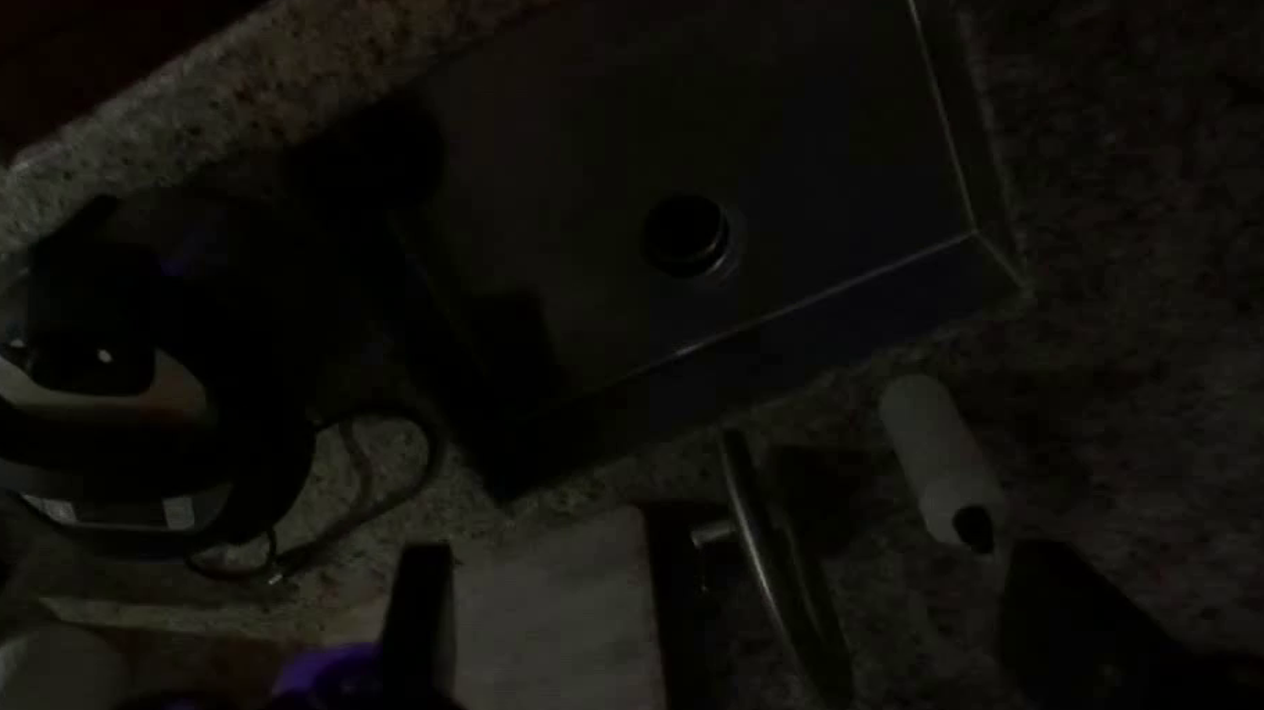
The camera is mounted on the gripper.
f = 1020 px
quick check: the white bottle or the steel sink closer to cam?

The white bottle

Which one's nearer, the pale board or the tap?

The tap

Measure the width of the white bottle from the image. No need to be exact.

6 centimetres

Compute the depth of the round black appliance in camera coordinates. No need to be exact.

68 centimetres

